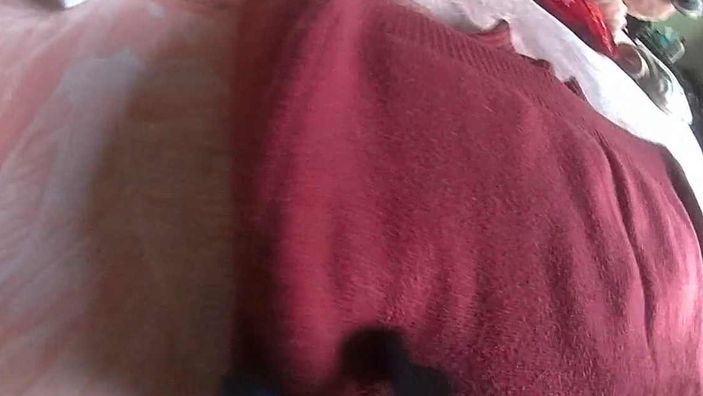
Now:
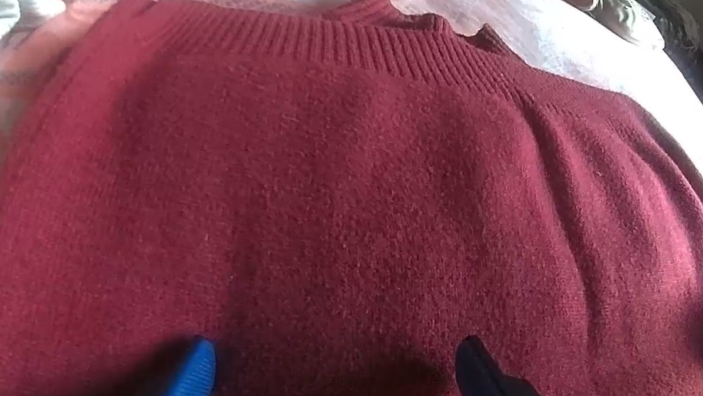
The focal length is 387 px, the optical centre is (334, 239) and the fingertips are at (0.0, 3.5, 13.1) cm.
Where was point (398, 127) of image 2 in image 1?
[542, 135]
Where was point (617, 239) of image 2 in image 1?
[655, 247]
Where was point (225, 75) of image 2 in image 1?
[435, 61]
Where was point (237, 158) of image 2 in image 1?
[462, 122]
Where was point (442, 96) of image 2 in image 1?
[559, 121]
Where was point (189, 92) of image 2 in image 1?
[416, 65]
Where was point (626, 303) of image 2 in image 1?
[659, 289]
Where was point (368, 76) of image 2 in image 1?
[519, 93]
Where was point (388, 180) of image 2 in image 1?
[543, 169]
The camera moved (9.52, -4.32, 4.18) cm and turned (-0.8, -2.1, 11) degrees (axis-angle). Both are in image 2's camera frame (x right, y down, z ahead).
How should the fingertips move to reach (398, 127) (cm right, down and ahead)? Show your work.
In image 1: (542, 135)
Lens distortion: too large to triangulate
Depth: about 16.3 cm
Right of the camera: about 2.8 cm
Down from the camera: about -4.9 cm
Offset = (right, down, depth) - fingertips = (2.8, -4.9, 16.3) - (0.0, 3.5, 13.1) = (2.8, -8.4, 3.2) cm
If I closed now, would that point be between the fingertips? no
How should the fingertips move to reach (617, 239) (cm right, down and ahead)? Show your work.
In image 1: (655, 247)
Lens distortion: too large to triangulate
Depth: about 16.5 cm
Right of the camera: about 15.0 cm
Down from the camera: about 0.0 cm
Offset = (right, down, depth) - fingertips = (15.0, 0.0, 16.5) - (0.0, 3.5, 13.1) = (15.0, -3.5, 3.4) cm
If I closed now, would that point be between the fingertips? no
